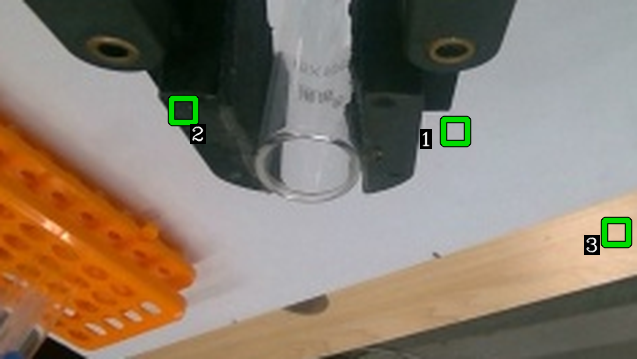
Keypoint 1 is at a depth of thirty-one centimetres.
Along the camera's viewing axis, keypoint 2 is eight centimetres out.
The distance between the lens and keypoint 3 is thirty-seven centimetres.
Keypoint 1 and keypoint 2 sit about twenty-five centimetres from each other.
